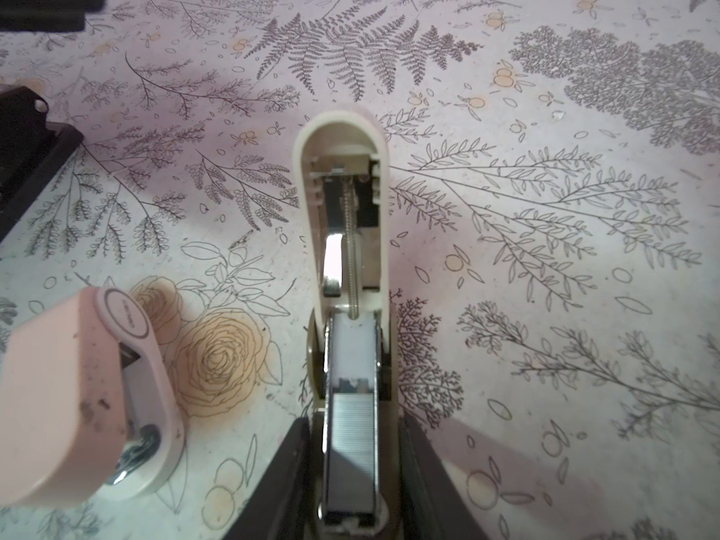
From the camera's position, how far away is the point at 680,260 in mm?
119

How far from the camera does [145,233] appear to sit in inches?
5.75

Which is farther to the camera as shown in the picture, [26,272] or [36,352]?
[26,272]

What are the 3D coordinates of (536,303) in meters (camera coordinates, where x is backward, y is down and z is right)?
(-0.116, 0.012, 0.067)

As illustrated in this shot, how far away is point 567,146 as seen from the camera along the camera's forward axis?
5.83 inches

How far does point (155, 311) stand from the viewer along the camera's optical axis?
0.127 metres

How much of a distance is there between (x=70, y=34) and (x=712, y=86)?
0.447 m

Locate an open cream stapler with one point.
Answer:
(344,219)

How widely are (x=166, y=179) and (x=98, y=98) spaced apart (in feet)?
0.347

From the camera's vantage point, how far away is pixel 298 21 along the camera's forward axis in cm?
22.2

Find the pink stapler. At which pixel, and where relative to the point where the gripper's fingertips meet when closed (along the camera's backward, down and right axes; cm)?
(82, 402), offset (2.0, -1.7, -6.7)

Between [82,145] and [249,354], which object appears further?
[82,145]

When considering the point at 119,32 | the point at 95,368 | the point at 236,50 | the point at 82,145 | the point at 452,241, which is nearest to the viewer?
the point at 95,368

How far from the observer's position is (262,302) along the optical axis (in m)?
0.125

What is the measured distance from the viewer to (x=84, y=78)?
214mm

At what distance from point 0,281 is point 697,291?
297 millimetres

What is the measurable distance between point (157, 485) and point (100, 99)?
0.757ft

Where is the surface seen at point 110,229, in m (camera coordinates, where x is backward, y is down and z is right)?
(-0.149, -0.019, -0.126)

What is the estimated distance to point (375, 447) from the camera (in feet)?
0.264
